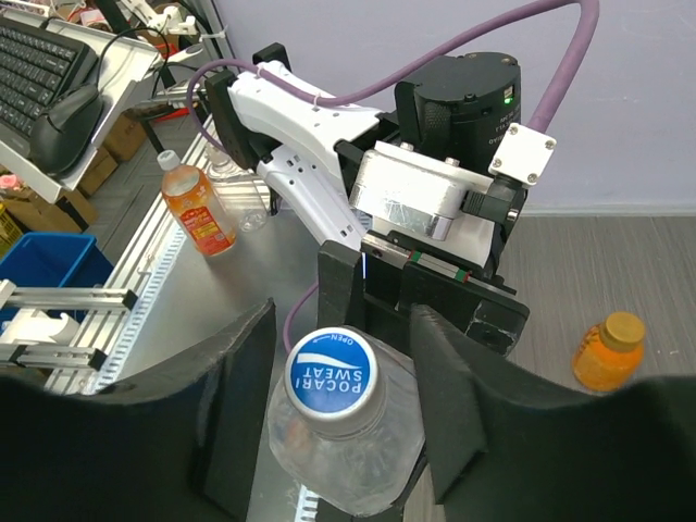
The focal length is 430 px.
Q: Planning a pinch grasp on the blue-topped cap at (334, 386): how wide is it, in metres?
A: 0.027 metres
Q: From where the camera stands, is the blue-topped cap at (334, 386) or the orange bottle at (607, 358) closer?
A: the blue-topped cap
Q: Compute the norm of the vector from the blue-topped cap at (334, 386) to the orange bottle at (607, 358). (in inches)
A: 18.4 inches
